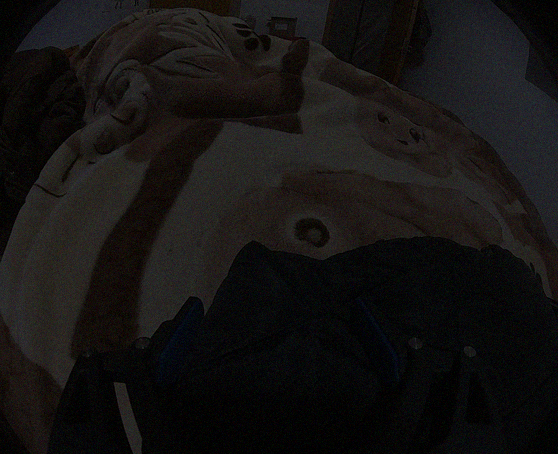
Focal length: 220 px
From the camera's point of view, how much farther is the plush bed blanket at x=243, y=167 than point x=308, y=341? 4.7 inches.
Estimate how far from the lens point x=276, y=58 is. 15.2 inches.
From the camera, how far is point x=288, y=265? 5.3 inches.
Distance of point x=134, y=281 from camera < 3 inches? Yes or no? No.
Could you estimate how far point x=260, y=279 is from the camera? 5.0 inches.
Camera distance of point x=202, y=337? 3.8 inches.
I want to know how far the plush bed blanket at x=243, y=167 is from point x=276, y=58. 15.9 inches.
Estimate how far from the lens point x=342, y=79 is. 17.4 inches.
